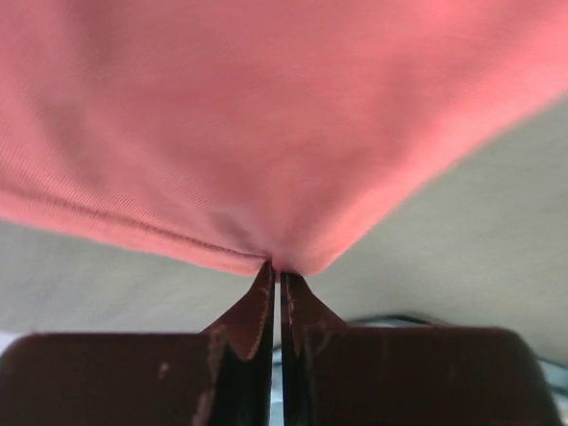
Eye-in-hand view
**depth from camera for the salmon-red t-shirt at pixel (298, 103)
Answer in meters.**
Roughly 0.09m.

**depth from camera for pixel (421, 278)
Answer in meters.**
Roughly 0.16m.

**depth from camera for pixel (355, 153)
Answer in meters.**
Roughly 0.10m.

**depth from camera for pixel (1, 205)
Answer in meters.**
Roughly 0.12m.

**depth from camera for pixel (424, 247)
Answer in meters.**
Roughly 0.14m.

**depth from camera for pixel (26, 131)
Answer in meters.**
Roughly 0.10m.

